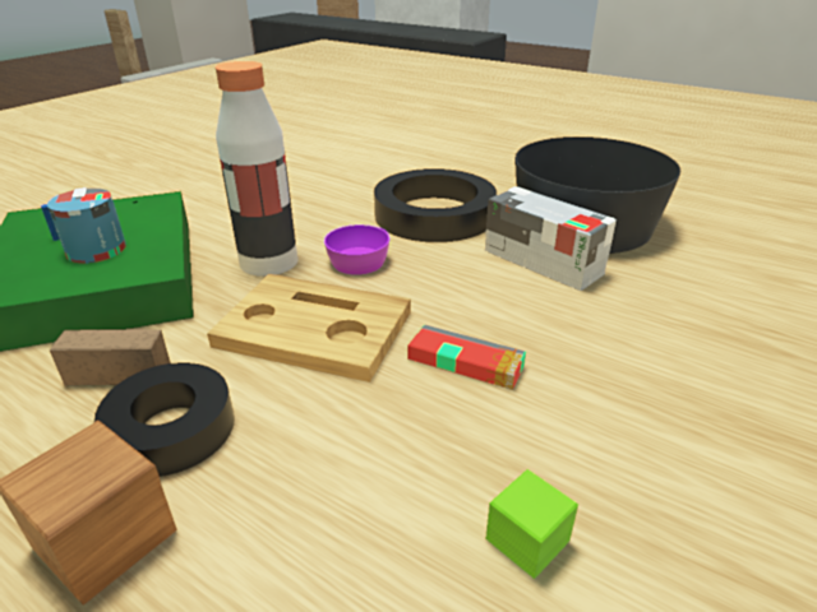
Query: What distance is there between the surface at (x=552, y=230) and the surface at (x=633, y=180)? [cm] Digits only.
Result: 16.3
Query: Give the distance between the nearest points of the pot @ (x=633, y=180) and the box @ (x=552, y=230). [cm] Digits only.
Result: 0.4
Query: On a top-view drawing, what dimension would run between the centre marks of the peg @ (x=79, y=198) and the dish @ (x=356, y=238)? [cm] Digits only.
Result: 18.4
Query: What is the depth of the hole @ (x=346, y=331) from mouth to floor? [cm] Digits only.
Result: 0.9
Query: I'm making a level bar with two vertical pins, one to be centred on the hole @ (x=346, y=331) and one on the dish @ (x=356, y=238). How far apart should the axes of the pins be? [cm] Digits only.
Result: 10.9
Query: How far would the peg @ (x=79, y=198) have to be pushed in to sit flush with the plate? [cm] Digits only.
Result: 3.8
